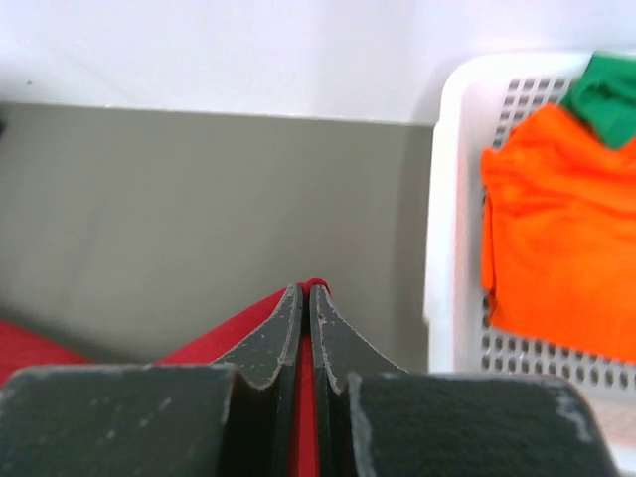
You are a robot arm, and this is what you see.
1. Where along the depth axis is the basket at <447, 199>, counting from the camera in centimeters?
around 26 centimeters
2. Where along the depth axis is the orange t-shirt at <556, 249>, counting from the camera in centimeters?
around 29 centimeters
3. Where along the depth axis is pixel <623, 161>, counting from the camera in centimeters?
around 27 centimeters
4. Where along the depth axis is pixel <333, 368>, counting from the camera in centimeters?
around 8 centimeters
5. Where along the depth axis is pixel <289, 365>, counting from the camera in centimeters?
around 8 centimeters
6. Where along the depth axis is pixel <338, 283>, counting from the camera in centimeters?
around 35 centimeters
